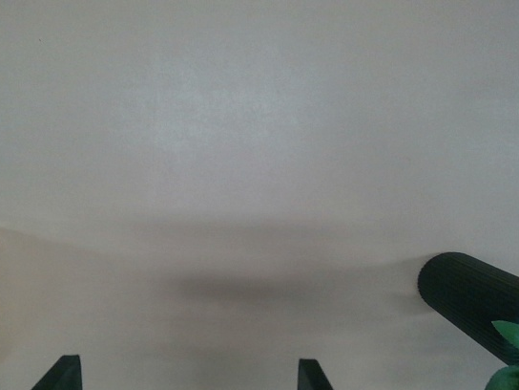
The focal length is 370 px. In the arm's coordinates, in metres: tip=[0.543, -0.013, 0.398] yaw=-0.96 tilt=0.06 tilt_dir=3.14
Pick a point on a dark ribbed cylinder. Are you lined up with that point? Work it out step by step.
Dark ribbed cylinder: pixel (473, 295)
Going straight down, the gripper lands at: (216, 226)
Gap right in the picture ≈ 0.304 m
Gap up in the picture ≈ -0.064 m
Picture right, in the arm's axes = (cos(yaw), sin(yaw)) = (cos(-0.96), sin(-0.96)) = (0.574, -0.819)
Picture up, in the arm's axes = (-sin(yaw), cos(yaw)) = (0.819, 0.574)
Move = gap right × picture right + gap up × picture up = 0.304 × (0.574, -0.819) + (-0.064) × (0.819, 0.574) = (0.122, -0.286) m
Target = tip + move = (0.543, -0.013) + (0.122, -0.286) = (0.665, -0.299) m
Length of the move = √(0.122² + (-0.286)²) = 0.311 m
Lined up (within 0.02 m)? 0.311 ≥ 0.02, so no
